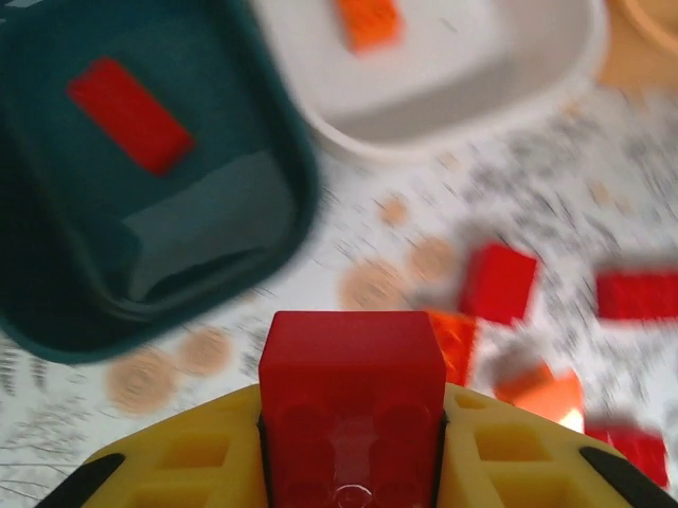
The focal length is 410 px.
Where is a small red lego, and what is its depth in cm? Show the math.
Pixel: (500, 274)
Edges: (488, 320), (509, 247)
Apparent span = √((509 − 488)² + (320 − 247)²) = 76 px
True span ≈ 4.2 cm
Distance from the camera = focal length × true span / apparent span = 410 × 4.2 / 76 = 22.7 cm
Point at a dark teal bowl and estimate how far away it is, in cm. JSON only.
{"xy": [117, 253], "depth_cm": 24.5}
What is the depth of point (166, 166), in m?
0.25
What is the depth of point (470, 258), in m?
0.26
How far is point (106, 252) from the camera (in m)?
0.24
